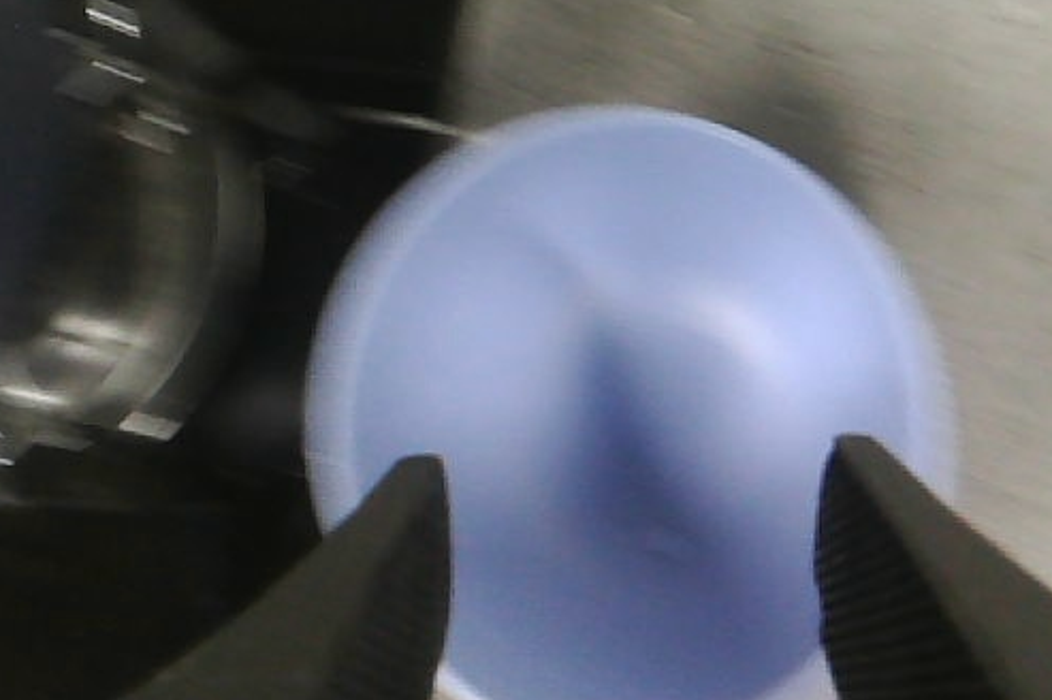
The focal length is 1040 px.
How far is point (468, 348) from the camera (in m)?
0.304
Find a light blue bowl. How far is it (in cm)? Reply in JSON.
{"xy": [617, 308], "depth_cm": 31.2}
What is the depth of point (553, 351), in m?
0.313
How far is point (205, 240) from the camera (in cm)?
34.8
